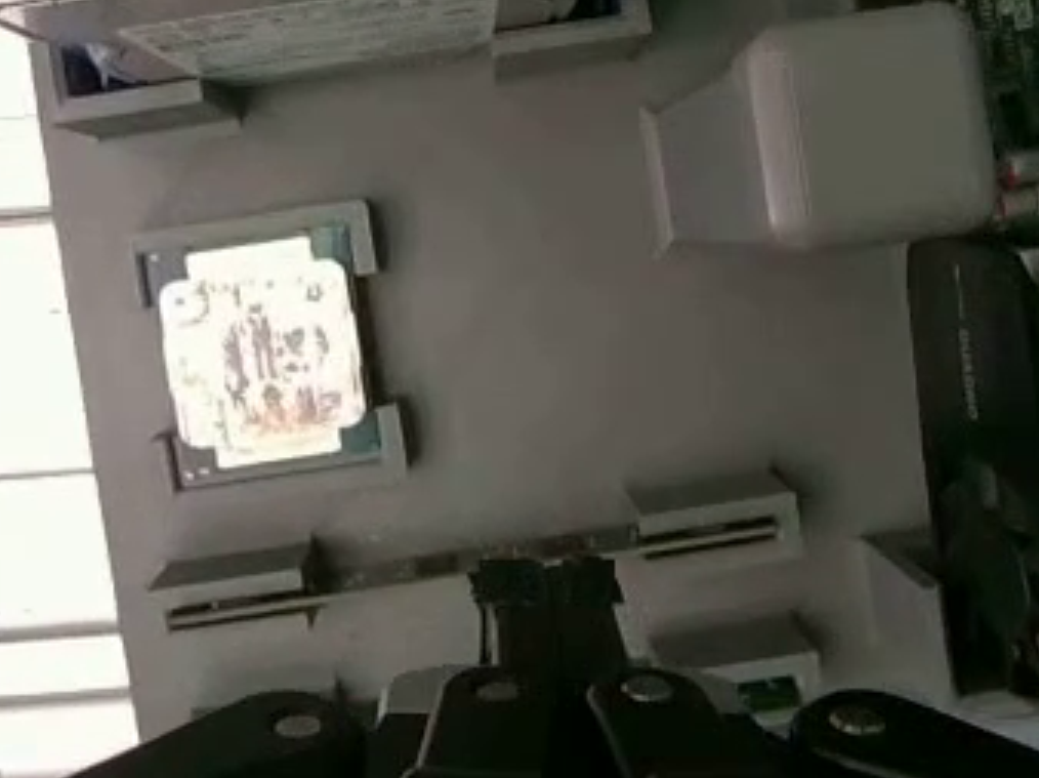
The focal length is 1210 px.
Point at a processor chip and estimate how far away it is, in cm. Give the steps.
Pixel: (262, 345)
Edges: (247, 247), (277, 460)
Span in the image = √((277 - 247)² + (460 - 247)²) = 215 px
Actual span ≈ 4.8 cm
Distance from the camera = focal length × actual span / span in the image = 1210 × 4.8 / 215 = 27.0 cm
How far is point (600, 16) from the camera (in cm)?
25.0
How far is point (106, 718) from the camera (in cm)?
29.4
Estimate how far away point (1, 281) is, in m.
0.292
